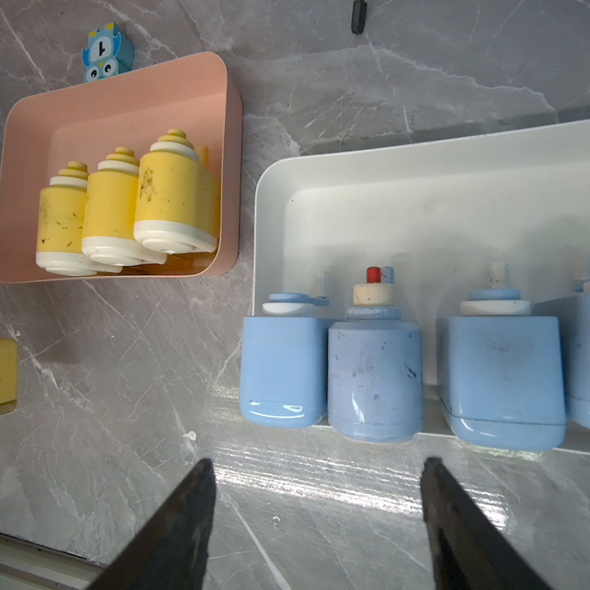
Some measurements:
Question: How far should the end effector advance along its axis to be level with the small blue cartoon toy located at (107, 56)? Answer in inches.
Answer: around 14.0 in

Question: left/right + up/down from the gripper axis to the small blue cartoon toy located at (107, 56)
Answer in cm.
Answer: left by 23.0 cm, up by 13.7 cm

